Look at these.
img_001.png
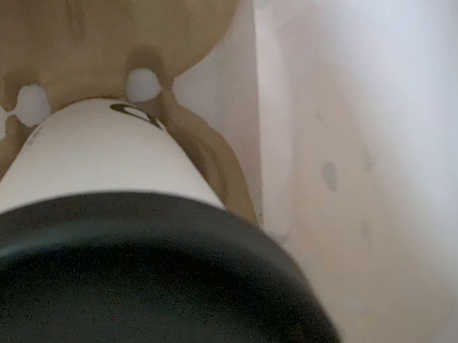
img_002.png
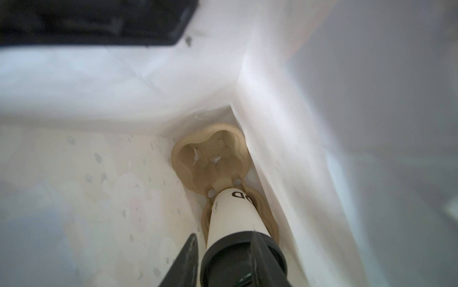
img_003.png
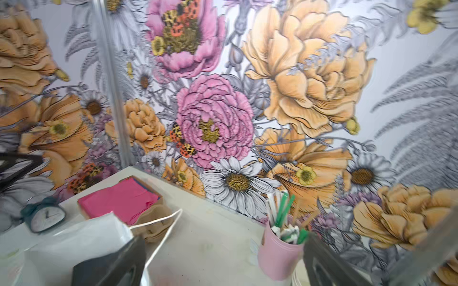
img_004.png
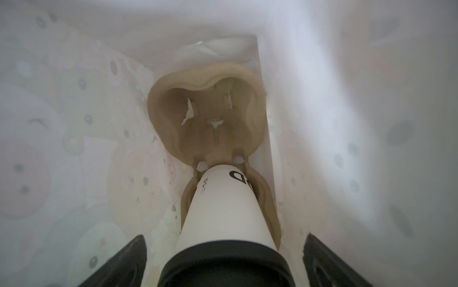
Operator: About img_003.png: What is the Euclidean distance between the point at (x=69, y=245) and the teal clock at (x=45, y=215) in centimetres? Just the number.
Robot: 40.3
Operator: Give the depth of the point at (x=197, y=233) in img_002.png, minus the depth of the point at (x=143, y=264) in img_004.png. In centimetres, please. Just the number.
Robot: 11.0
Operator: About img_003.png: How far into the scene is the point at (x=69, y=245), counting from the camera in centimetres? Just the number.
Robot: 27.2
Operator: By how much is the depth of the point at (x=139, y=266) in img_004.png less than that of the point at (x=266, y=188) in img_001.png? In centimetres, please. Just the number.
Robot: 13.1
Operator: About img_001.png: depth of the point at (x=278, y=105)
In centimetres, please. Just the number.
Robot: 20.1
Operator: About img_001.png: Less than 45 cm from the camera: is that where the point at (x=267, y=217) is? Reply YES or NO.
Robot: YES
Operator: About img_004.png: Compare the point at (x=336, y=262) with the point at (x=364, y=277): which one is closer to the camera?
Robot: point at (x=336, y=262)
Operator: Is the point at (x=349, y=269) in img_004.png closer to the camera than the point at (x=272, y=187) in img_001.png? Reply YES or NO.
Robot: YES
